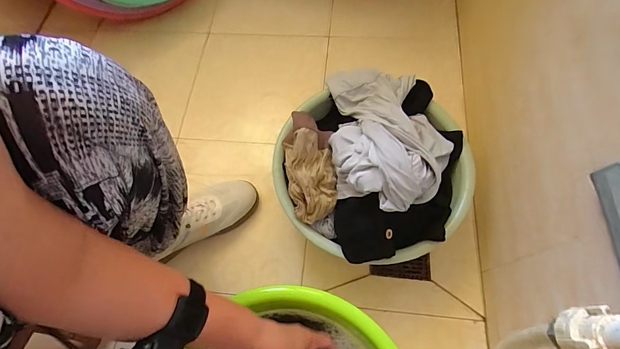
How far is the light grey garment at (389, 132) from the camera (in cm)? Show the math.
Edges: (384, 73), (384, 211)
True span ≈ 20.6 cm
Span in pixels = 211 − 73 = 138 px
Focal length ≈ 330 px
Distance from the camera = focal length × true span ÷ span in pixels = 330 × 20.6 ÷ 138 = 49.3 cm
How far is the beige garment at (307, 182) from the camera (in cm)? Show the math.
Edges: (303, 127), (317, 221)
True span ≈ 14.0 cm
Span in pixels = √((317 − 303)² + (221 − 127)²) = 95 px
Distance from the camera = focal length × true span ÷ span in pixels = 330 × 14.0 ÷ 95 = 48.6 cm
